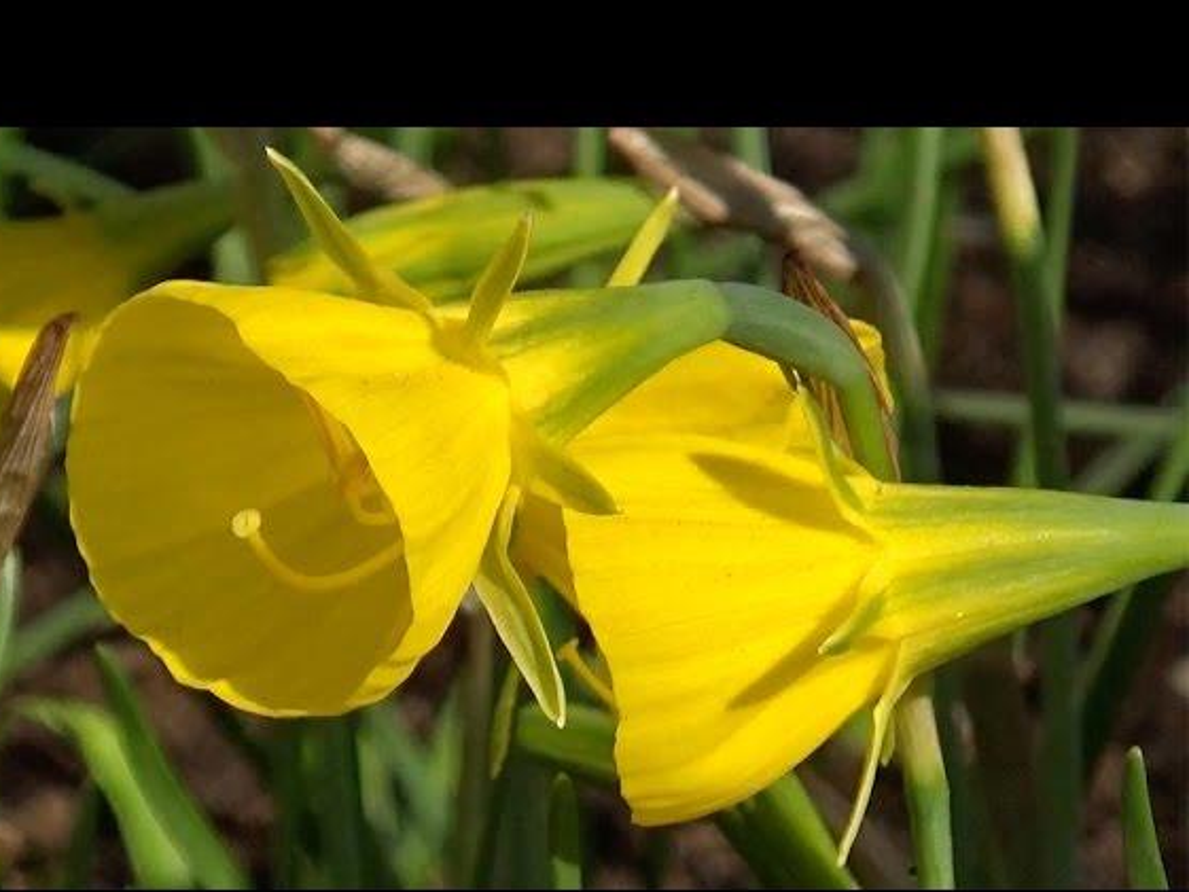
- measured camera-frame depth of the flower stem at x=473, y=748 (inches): 9.6
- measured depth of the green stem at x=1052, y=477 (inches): 8.9
